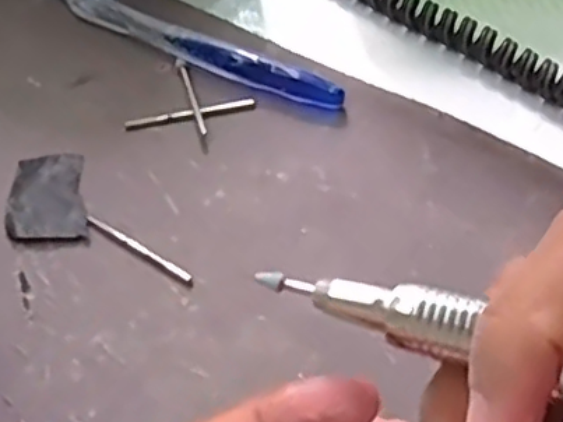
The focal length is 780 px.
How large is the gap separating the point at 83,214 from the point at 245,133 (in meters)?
0.06

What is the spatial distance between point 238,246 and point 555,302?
0.13m

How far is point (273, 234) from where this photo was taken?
0.810 feet

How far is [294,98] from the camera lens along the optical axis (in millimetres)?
277

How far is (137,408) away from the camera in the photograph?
0.710 ft

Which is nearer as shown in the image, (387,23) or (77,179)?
(77,179)

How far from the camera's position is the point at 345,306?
0.531 feet

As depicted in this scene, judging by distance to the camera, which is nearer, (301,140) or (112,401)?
(112,401)

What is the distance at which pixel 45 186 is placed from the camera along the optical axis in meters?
0.26

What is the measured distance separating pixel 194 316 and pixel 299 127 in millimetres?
78

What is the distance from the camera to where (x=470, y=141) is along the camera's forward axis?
0.843ft

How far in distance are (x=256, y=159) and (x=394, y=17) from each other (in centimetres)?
9.0

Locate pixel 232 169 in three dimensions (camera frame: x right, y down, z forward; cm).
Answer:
(-1.6, -1.4, 26.3)

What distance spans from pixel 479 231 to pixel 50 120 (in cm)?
15.0

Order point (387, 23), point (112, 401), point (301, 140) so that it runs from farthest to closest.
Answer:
1. point (387, 23)
2. point (301, 140)
3. point (112, 401)

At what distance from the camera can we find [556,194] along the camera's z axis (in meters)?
0.24

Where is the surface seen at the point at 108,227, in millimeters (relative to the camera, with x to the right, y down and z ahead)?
(-52, 4, 249)

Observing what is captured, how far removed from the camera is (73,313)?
0.767 ft

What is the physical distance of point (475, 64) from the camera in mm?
291

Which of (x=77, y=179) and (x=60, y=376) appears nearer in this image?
(x=60, y=376)

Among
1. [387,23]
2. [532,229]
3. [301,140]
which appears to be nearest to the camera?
[532,229]

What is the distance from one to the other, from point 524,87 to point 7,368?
0.19 meters

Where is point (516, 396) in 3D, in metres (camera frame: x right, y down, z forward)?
(0.039, 0.031, 0.131)
